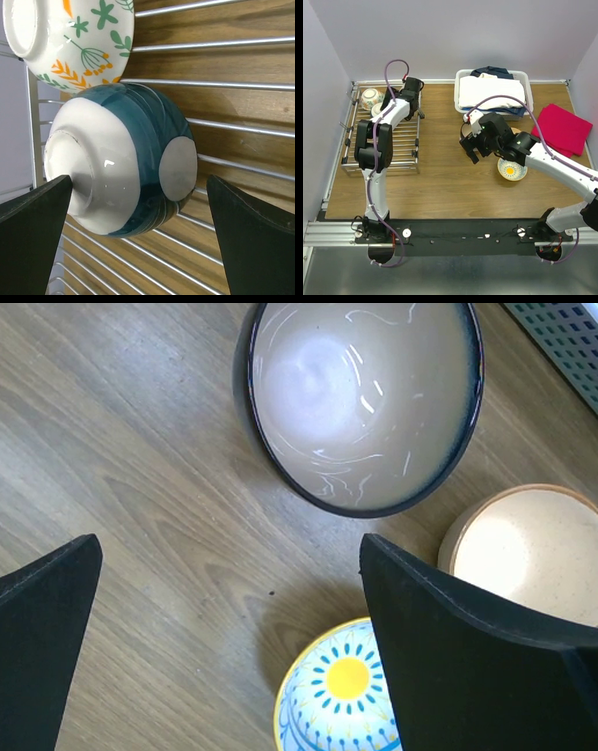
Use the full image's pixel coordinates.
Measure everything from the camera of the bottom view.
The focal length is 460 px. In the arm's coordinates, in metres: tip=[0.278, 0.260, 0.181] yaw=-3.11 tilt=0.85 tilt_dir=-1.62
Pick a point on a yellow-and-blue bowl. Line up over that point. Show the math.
Yellow-and-blue bowl: at (347, 698)
Spot straight below the gripper: (213, 509)
Error right in the picture: about 0.093 m
Error up in the picture: about -0.135 m
Picture right, in the arm's axes = (cos(yaw), sin(yaw)) = (cos(-3.11), sin(-3.11)) = (-1.000, -0.032)
Picture up, in the arm's axes = (-sin(yaw), cos(yaw)) = (0.032, -1.000)
Move = error right * picture right + error up * picture up = 0.093 * (-1.000, -0.032) + (-0.135) * (0.032, -1.000) = (-0.097, 0.132) m
Goal = tip + move = (0.278, 0.260) + (-0.097, 0.132) = (0.181, 0.392) m
Distance to move = sqrt((-0.097)^2 + 0.132^2) = 0.164 m
Lined up to begin with (within 0.02 m)? 0.164 >= 0.02, so no
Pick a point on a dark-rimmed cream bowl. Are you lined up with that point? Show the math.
Dark-rimmed cream bowl: at (360, 367)
Spot straight below the gripper: (213, 509)
Error right in the picture: about 0.072 m
Error up in the picture: about 0.078 m
Picture right, in the arm's axes = (cos(yaw), sin(yaw)) = (cos(-3.11), sin(-3.11)) = (-1.000, -0.032)
Picture up, in the arm's axes = (-sin(yaw), cos(yaw)) = (0.032, -1.000)
Move = error right * picture right + error up * picture up = 0.072 * (-1.000, -0.032) + 0.078 * (0.032, -1.000) = (-0.070, -0.080) m
Goal = tip + move = (0.278, 0.260) + (-0.070, -0.080) = (0.208, 0.180) m
Distance to move = sqrt((-0.070)^2 + (-0.080)^2) = 0.106 m
Lined up (within 0.02 m)? 0.106 >= 0.02, so no
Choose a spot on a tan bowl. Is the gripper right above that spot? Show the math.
Tan bowl: at (532, 552)
Spot straight below the gripper: (213, 509)
Error right in the picture: about 0.225 m
Error up in the picture: about -0.032 m
Picture right, in the arm's axes = (cos(yaw), sin(yaw)) = (cos(-3.11), sin(-3.11)) = (-1.000, -0.032)
Picture up, in the arm's axes = (-sin(yaw), cos(yaw)) = (0.032, -1.000)
Move = error right * picture right + error up * picture up = 0.225 * (-1.000, -0.032) + (-0.032) * (0.032, -1.000) = (-0.226, 0.025) m
Goal = tip + move = (0.278, 0.260) + (-0.226, 0.025) = (0.052, 0.285) m
Distance to move = sqrt((-0.226)^2 + 0.025^2) = 0.227 m
Lined up (within 0.02 m)? 0.227 >= 0.02, so no
